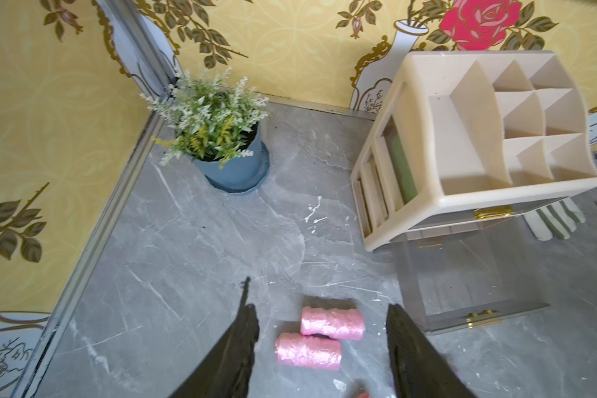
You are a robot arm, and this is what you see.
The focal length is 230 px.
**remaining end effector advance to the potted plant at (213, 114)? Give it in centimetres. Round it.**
26

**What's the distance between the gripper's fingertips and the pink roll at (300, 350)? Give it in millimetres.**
308

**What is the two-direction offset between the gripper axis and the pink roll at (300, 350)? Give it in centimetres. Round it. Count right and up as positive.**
-3, -27

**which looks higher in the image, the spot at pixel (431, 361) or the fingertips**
the fingertips

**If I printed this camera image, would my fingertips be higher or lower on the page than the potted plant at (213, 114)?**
lower

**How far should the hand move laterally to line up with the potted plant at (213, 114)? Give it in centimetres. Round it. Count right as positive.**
-15

